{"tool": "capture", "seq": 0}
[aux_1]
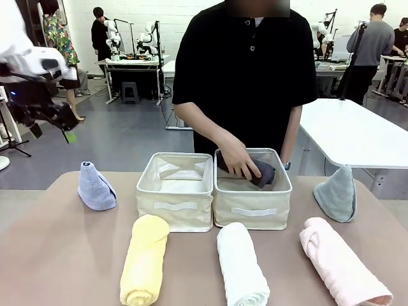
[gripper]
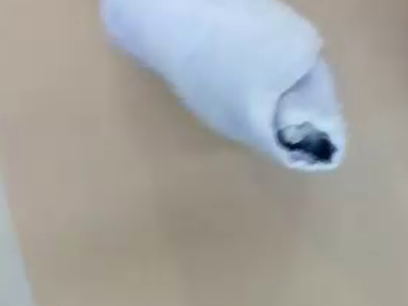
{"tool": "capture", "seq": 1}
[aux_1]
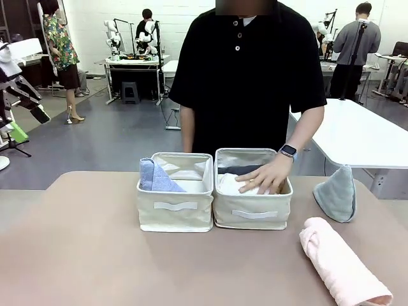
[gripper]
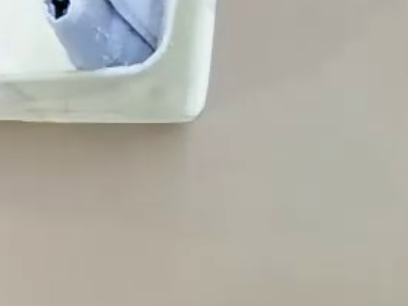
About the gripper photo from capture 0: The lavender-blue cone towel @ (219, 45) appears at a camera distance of 29.8 centimeters.
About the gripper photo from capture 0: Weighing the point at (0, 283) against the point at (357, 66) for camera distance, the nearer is the point at (357, 66).
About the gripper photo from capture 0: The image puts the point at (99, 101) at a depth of 43.4 centimeters.
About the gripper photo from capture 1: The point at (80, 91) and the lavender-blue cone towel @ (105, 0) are 8.6 centimeters apart.
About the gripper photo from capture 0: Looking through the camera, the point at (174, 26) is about 33.5 centimeters away.
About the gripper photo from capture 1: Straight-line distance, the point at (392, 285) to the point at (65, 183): 32.3 centimeters.
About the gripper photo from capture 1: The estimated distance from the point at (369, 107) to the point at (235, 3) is 16.7 centimeters.
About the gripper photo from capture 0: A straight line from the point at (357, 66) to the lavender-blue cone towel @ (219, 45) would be 15.8 centimeters long.
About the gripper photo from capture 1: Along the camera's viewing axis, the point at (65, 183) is 51.7 centimeters out.
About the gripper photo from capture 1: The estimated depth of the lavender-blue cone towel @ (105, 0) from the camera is 37.0 centimeters.
